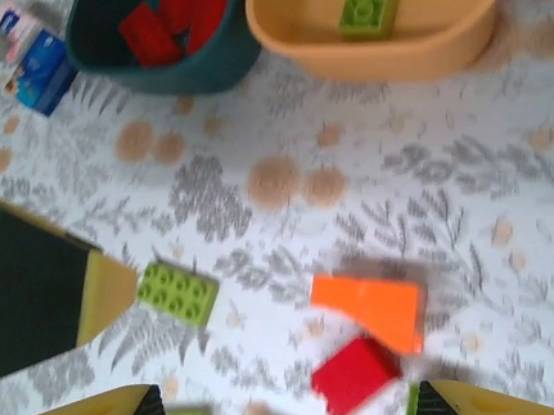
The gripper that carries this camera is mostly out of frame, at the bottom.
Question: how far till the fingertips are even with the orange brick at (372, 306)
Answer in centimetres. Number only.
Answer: 16.9

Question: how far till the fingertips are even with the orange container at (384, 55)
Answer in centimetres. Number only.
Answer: 23.4

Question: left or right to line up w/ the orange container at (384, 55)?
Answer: right

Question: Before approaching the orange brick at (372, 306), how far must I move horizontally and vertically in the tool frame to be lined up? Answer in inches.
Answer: right: 2.0; down: 3.8

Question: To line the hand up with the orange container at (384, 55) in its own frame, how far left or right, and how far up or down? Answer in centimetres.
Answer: right: 5.9; up: 3.3

